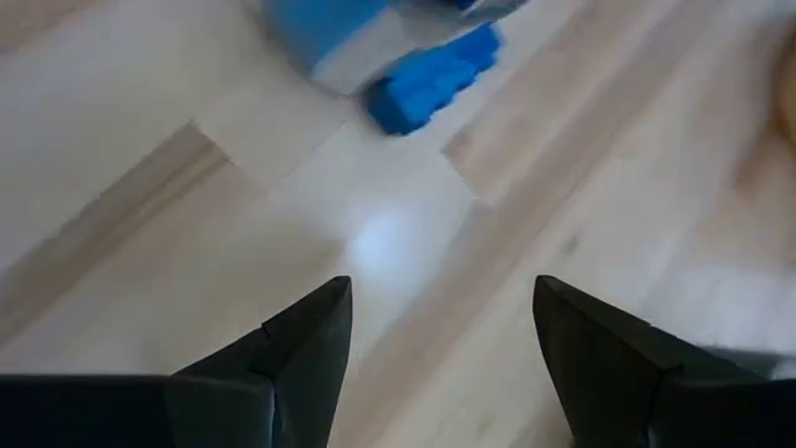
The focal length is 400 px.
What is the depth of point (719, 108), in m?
0.298
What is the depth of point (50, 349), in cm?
14.2
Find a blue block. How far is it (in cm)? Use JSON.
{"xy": [435, 72], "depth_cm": 16.9}
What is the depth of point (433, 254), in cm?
20.3
